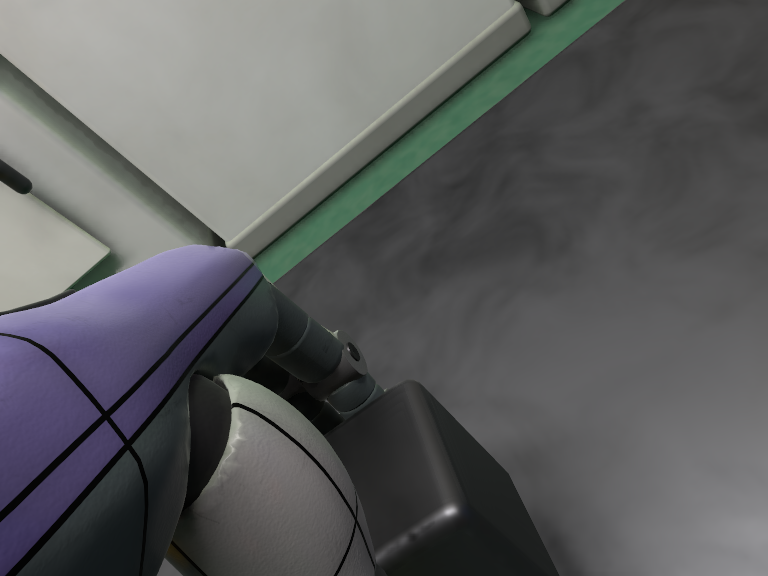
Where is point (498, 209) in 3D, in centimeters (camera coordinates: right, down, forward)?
(6.7, -4.6, 33.7)

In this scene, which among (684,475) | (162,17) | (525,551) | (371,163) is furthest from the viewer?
(371,163)

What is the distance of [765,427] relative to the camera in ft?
0.66

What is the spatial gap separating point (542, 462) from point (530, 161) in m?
0.18

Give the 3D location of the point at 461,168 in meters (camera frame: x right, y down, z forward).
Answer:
(0.051, -0.078, 0.378)

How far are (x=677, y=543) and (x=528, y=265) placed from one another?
0.478 feet

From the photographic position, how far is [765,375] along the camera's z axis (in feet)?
0.69

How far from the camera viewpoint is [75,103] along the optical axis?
4.326 feet

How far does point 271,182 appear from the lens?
1.58 m

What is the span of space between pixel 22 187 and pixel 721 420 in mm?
1475

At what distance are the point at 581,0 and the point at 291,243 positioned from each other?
1013 mm

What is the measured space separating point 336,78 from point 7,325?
150.3 centimetres

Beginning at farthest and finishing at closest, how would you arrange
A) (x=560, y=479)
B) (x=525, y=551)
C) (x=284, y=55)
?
1. (x=284, y=55)
2. (x=560, y=479)
3. (x=525, y=551)

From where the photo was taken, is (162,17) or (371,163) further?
(371,163)

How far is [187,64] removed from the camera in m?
1.34

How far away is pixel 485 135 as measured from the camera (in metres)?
0.38

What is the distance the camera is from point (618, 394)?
0.24 meters

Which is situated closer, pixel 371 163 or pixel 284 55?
pixel 284 55

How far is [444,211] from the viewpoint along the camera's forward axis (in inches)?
14.30

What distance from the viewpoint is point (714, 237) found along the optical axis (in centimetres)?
25.2

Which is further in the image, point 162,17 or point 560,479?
point 162,17

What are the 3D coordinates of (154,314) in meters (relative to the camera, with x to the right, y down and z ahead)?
(-0.035, 0.004, 0.089)

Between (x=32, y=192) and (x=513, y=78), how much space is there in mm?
1231
